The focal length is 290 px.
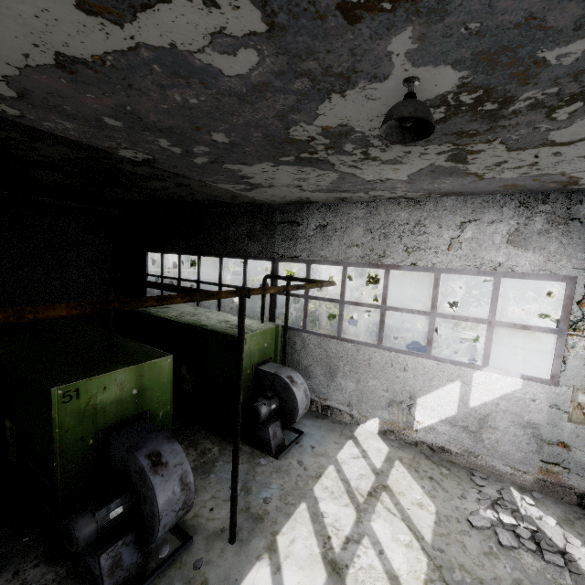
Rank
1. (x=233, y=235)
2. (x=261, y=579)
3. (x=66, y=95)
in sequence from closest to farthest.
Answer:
(x=66, y=95) < (x=261, y=579) < (x=233, y=235)

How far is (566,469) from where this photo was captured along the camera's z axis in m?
6.59

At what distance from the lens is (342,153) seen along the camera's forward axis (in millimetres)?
4910

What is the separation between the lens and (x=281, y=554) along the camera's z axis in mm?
5078

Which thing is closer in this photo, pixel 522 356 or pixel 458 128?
pixel 458 128

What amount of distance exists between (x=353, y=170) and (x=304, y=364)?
653 cm

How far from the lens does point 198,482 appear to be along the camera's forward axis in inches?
258

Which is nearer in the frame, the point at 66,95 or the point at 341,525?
the point at 66,95

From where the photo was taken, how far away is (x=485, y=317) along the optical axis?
26.3 m

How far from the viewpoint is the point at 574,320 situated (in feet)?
20.8

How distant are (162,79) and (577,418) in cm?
972

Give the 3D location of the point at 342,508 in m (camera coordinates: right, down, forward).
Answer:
(1.04, 4.50, 6.09)

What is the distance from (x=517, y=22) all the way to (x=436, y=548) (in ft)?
24.4

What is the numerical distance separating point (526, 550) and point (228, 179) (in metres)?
9.68

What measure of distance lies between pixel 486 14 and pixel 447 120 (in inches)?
63.7

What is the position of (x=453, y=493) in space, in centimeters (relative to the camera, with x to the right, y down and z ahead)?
(370, 460, 670)

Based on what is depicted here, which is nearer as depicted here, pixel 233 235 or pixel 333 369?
pixel 333 369

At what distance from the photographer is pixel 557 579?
16.2 ft

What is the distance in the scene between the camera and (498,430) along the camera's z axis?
7219 millimetres

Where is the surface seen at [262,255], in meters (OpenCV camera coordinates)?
(-1.09, -1.36, 10.72)

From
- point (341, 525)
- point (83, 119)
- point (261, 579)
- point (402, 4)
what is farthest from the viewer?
point (341, 525)

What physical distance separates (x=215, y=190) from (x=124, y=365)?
17.6ft

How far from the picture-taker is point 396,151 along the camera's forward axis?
468 centimetres
